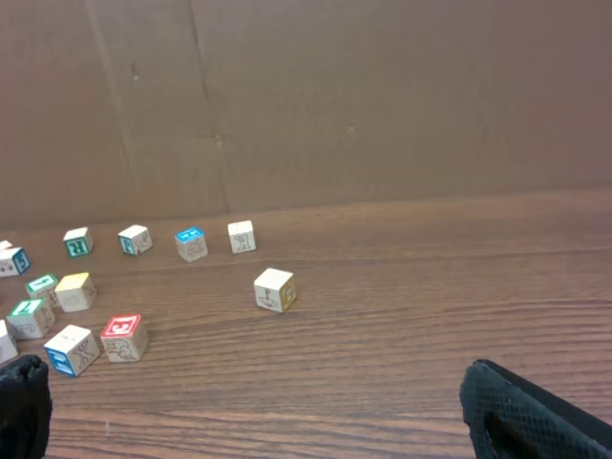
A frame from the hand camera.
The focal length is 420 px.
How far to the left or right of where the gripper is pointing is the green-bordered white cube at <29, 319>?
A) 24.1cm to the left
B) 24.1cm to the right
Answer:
A) 24.1cm to the left
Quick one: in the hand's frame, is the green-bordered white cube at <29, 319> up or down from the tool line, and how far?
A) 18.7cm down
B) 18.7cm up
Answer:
A) 18.7cm down
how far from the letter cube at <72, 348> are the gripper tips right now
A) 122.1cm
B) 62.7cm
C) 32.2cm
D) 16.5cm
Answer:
C) 32.2cm
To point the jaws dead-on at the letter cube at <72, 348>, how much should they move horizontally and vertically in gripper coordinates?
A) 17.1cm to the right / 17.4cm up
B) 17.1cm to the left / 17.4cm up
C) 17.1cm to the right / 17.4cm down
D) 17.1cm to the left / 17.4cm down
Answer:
D) 17.1cm to the left / 17.4cm down
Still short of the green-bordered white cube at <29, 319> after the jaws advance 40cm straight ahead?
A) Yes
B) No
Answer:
B) No
